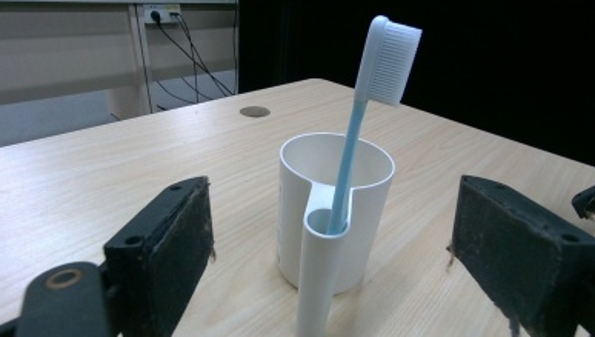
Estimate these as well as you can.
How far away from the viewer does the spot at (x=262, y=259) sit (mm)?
It's about 266mm away.
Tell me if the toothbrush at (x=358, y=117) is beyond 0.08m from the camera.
yes
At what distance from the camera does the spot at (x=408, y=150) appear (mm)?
Its depth is about 458mm.
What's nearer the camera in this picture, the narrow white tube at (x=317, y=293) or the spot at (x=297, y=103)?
The narrow white tube at (x=317, y=293) is closer.
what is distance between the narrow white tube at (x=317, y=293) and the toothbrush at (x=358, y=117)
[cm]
Approximately 10cm.
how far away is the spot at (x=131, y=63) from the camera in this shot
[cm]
About 142cm.
